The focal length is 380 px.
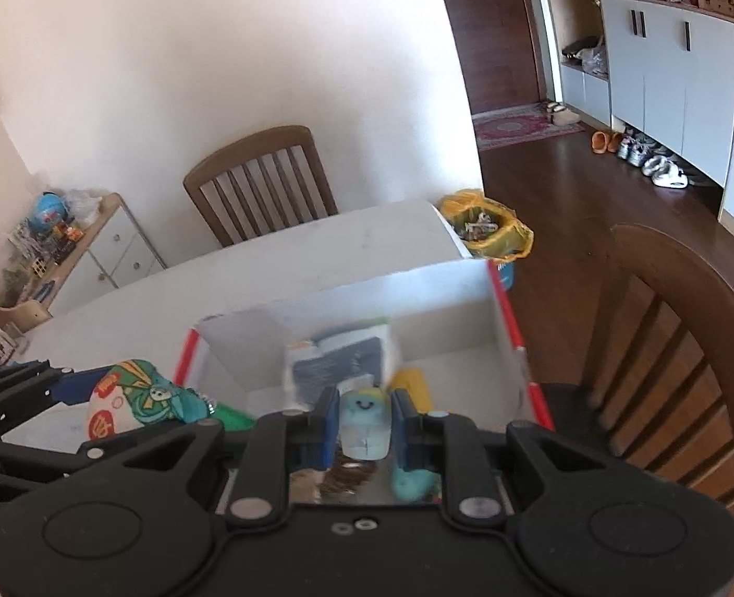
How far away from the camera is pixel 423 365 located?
14.64 inches

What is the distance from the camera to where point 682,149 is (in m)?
1.377

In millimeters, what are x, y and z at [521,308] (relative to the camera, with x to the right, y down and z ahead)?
(569, 34, 1360)

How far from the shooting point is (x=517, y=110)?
101.36 inches

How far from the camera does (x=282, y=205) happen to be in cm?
128.7

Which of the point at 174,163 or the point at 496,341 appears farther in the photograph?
the point at 174,163

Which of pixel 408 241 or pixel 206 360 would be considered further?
pixel 408 241

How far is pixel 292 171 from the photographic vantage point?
120.7cm

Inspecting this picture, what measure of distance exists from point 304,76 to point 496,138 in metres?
1.705

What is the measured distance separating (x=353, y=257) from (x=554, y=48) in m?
2.737

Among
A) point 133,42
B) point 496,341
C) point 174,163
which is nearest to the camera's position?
point 496,341

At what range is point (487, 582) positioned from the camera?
0.040 metres

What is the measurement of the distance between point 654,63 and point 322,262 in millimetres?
2037

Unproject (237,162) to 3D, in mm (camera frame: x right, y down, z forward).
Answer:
(-410, -433, 1138)

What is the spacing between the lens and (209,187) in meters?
1.185

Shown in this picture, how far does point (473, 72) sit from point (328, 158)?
6.275ft

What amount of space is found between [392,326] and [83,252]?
1124mm

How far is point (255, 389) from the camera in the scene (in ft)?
1.341

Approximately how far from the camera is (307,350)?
0.346m

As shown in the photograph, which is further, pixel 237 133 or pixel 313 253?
pixel 237 133

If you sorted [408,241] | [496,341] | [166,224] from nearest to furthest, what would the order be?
1. [496,341]
2. [408,241]
3. [166,224]

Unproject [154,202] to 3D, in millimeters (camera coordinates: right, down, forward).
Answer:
(-791, -361, 1261)

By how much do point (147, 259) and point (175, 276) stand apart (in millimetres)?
835
